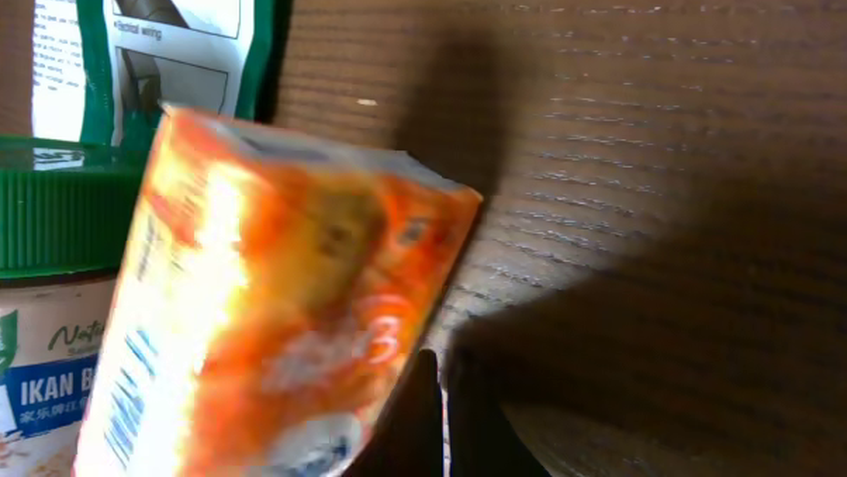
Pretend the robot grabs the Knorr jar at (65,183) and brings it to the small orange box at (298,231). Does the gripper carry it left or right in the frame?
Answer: right
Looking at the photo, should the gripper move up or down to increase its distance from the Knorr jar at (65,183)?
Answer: down
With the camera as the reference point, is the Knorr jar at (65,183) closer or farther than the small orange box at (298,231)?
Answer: farther
